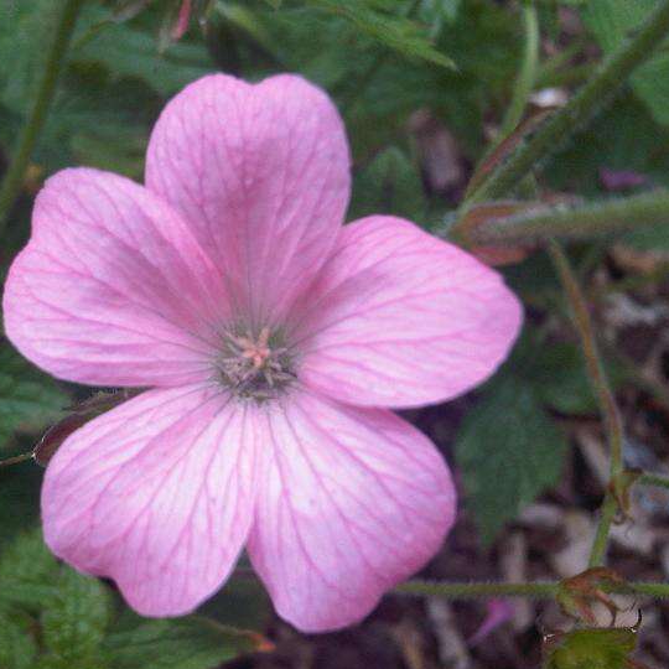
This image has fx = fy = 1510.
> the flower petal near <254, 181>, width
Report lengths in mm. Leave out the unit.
13
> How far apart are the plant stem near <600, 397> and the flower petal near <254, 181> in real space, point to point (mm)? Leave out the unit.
38
